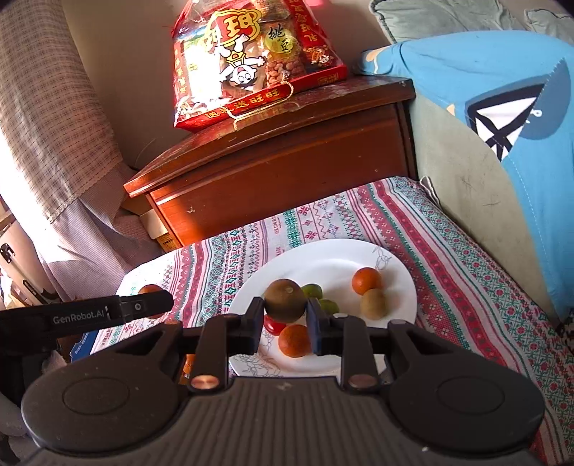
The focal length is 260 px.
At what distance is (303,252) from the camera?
33.4cm

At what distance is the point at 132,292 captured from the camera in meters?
0.425

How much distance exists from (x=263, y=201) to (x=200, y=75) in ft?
1.086

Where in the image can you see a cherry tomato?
(274,327)

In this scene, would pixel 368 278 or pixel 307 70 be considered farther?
pixel 307 70

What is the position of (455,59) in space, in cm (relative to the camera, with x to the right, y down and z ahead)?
(16.1, -17.0, 16.7)

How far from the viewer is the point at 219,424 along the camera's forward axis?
0.139 feet

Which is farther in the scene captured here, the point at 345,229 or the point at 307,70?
the point at 307,70

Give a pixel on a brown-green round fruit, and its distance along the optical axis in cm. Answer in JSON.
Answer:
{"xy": [285, 298], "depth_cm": 13.7}

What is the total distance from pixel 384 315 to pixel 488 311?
0.099 metres

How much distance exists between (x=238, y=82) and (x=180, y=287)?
41.2 centimetres

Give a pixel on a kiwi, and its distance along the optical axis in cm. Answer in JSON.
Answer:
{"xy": [373, 304], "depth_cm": 22.1}

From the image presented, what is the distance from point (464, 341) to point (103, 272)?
0.723 metres

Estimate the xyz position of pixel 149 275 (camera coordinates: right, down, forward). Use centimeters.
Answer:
(-24.6, 6.4, 44.3)

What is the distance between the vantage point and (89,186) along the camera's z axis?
1.644ft

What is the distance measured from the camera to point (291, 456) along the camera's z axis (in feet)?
0.116

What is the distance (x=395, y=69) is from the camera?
12.48 inches

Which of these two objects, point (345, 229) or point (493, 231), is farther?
point (345, 229)

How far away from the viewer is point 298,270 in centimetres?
32.1

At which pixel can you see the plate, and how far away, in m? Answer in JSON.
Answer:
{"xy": [323, 251], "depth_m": 0.323}

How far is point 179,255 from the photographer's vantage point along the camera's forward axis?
439mm
